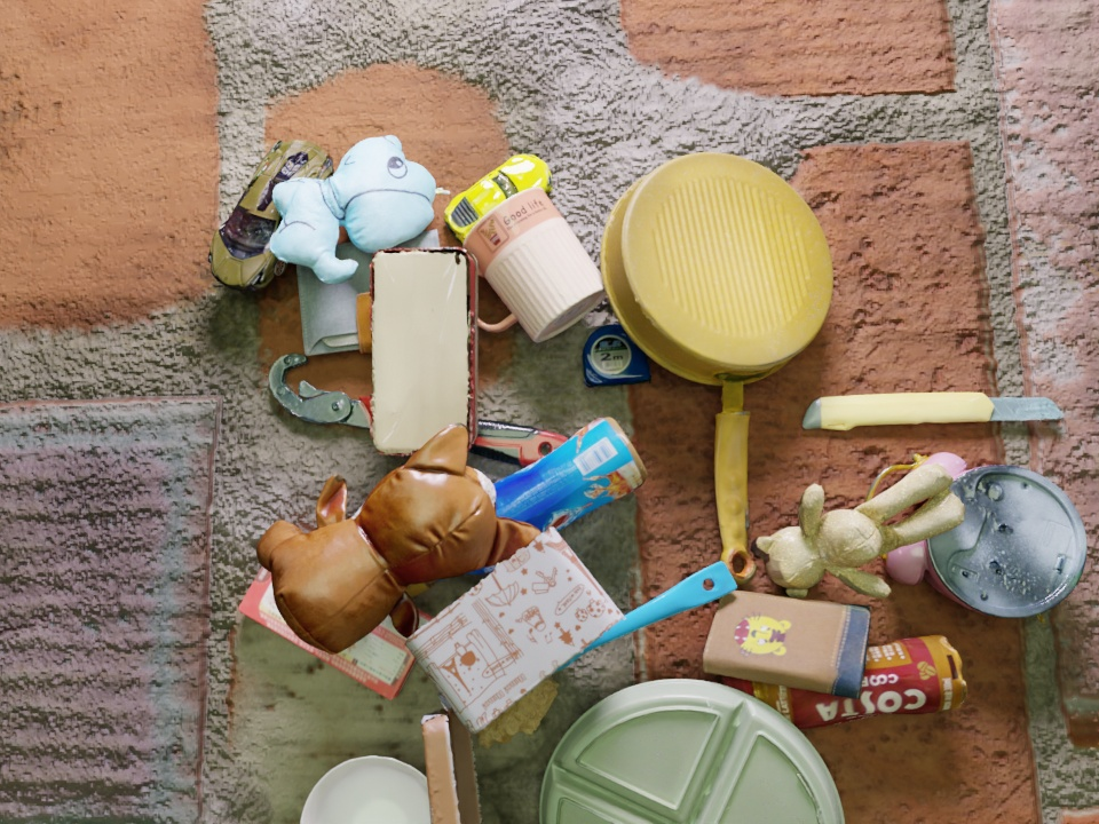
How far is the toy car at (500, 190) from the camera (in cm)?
93.7
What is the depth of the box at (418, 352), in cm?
85.9
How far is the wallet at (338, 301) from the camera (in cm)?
92.9
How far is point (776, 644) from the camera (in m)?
0.795
